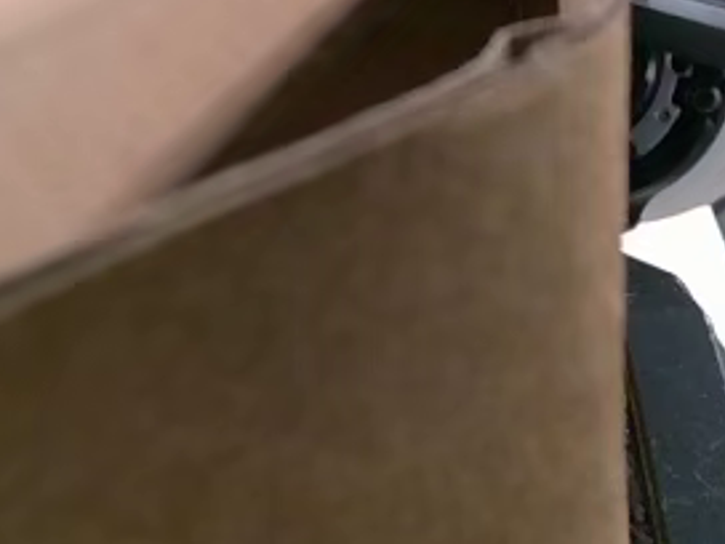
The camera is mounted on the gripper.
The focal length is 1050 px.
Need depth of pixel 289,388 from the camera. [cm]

Depth: 5.2 cm.

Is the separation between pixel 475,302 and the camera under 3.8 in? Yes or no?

Yes.

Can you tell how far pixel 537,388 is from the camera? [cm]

About 5.5 cm.

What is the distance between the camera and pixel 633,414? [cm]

It's roughly 7.0 cm from the lens.

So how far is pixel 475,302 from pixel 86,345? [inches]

Roughly 0.7 in.

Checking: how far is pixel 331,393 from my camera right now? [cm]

Approximately 5.2 cm.

